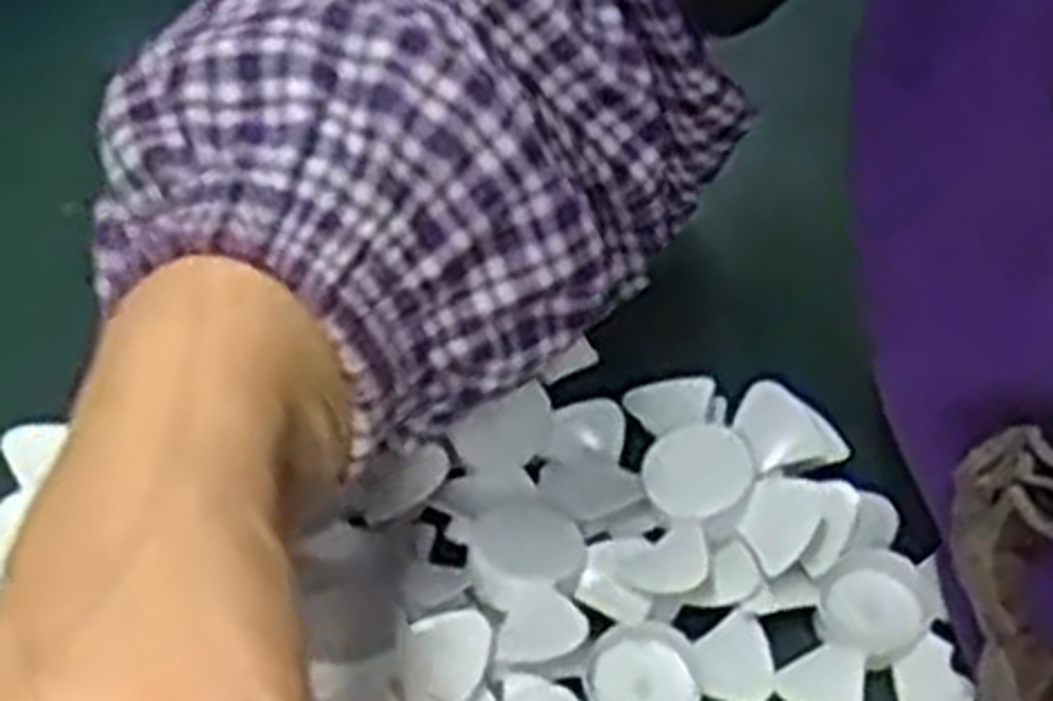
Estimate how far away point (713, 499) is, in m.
0.456
